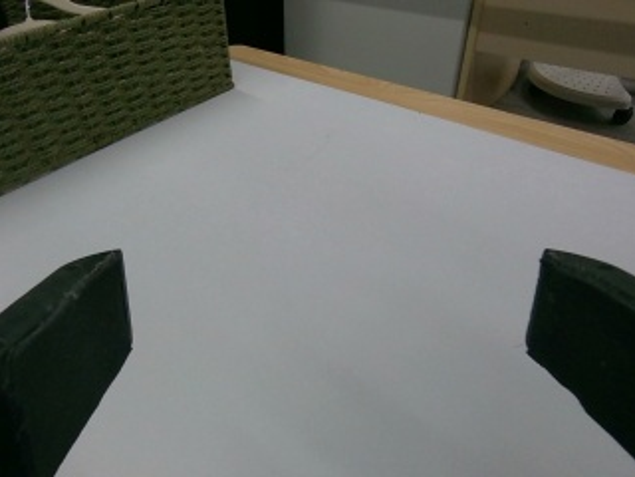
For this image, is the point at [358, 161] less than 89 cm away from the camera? yes
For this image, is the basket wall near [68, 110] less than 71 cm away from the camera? yes
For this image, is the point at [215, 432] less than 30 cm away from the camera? yes
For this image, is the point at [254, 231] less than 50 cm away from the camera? yes
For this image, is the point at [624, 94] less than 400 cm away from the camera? yes
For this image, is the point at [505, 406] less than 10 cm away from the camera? no
